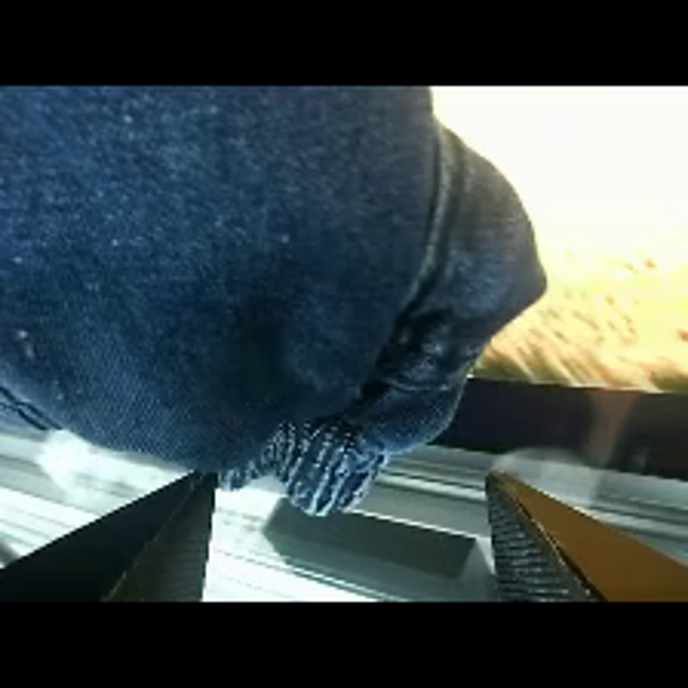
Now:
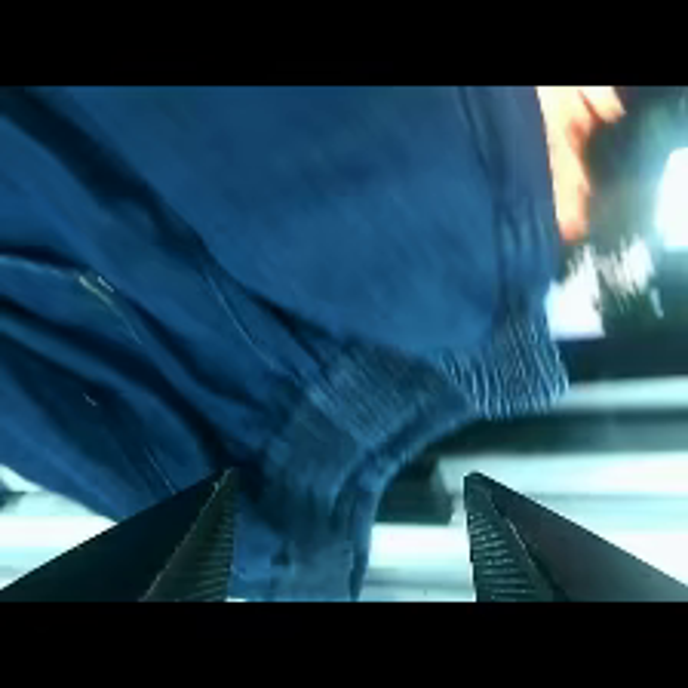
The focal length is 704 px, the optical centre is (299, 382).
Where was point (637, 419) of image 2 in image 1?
out of view
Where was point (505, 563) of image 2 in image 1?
on the gripper
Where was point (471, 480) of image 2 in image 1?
on the gripper
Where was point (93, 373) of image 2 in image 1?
out of view
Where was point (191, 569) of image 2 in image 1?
on the gripper
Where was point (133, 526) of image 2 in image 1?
on the gripper
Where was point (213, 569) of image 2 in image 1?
on the gripper
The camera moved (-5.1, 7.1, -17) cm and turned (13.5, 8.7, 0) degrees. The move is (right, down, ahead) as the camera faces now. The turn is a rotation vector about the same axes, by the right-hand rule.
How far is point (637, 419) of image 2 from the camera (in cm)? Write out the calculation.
Match in image 1: out of view, so can't triangulate
Estimated depth ≈ 35.6 cm
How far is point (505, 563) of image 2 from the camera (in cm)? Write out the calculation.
Match in image 1: it moves with the camera, so can't triangulate
Estimated depth ≈ 13.7 cm
